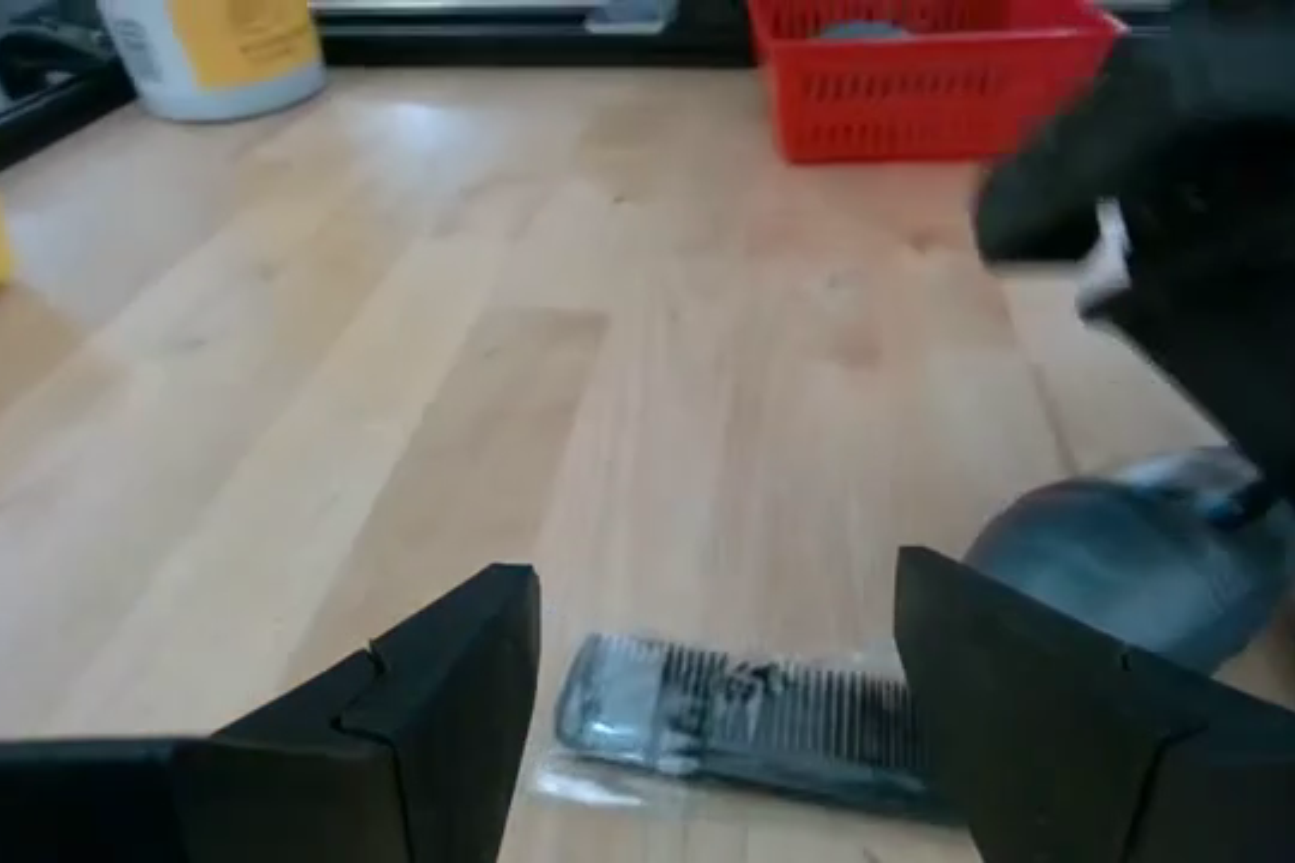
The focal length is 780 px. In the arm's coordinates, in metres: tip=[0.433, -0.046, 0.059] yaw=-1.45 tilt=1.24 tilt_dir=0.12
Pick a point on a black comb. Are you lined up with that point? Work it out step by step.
Black comb: at (785, 727)
Spot straight below the gripper: (696, 801)
Offset right in the picture ≈ 0.019 m
Offset up in the picture ≈ 0.015 m
Picture right, in the arm's axes = (cos(yaw), sin(yaw)) = (cos(-1.45), sin(-1.45)) = (0.121, -0.993)
Picture up, in the arm's axes = (-sin(yaw), cos(yaw)) = (0.993, 0.121)
Move = offset right × picture right + offset up × picture up = 0.019 × (0.121, -0.993) + 0.015 × (0.993, 0.121) = (0.017, -0.017) m
Goal = tip + move = (0.433, -0.046) + (0.017, -0.017) = (0.450, -0.063) m
Length of the move = √(0.017² + (-0.017)²) = 0.024 m
Lined up (within 0.02 m)? 0.024 ≥ 0.02, so no
